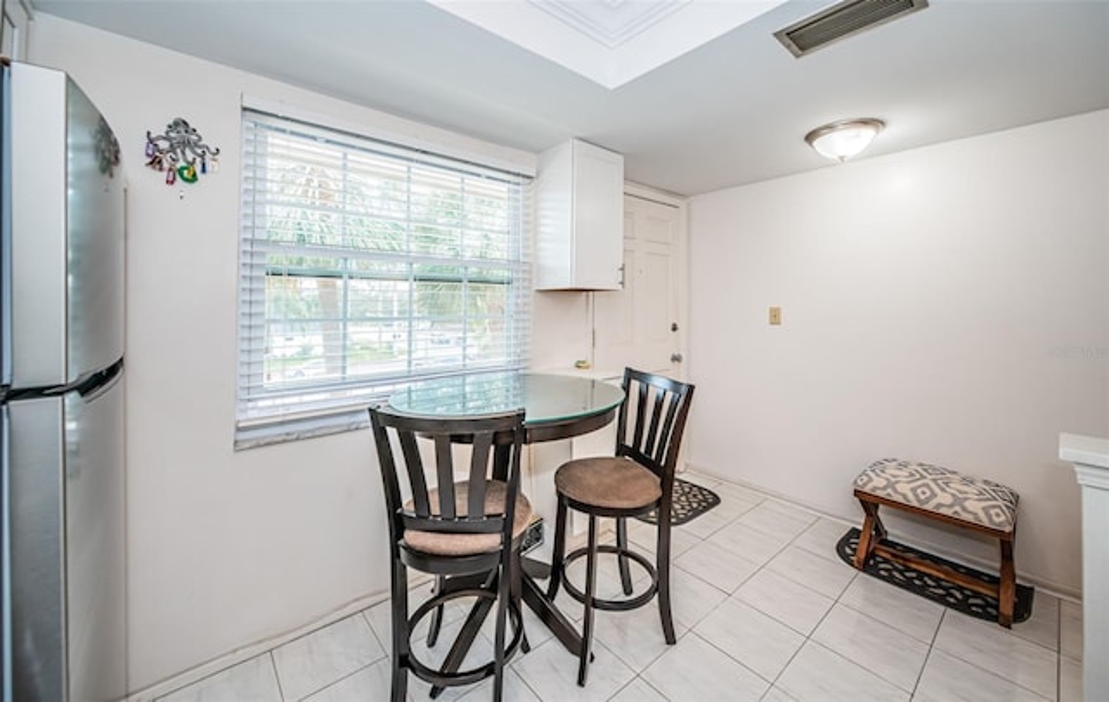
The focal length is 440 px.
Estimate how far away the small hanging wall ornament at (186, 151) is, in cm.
158.1
